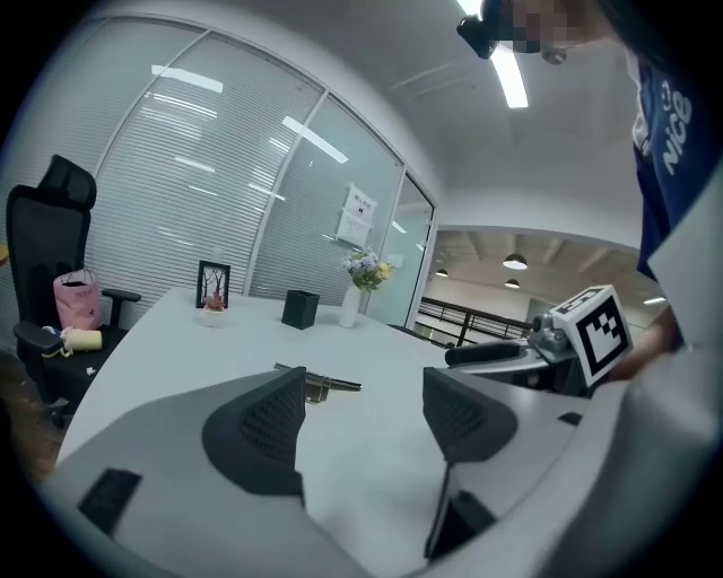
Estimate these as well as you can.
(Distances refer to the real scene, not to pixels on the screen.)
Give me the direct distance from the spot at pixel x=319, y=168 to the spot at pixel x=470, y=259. 4.298m.
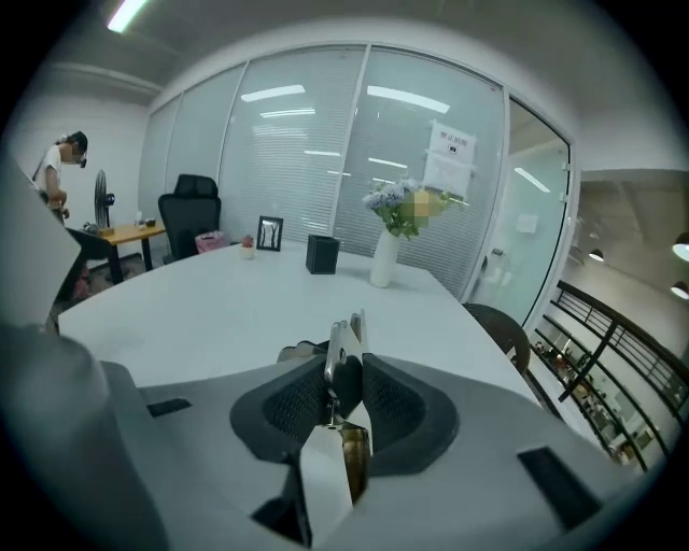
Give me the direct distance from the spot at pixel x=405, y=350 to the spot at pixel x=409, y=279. 0.442m.
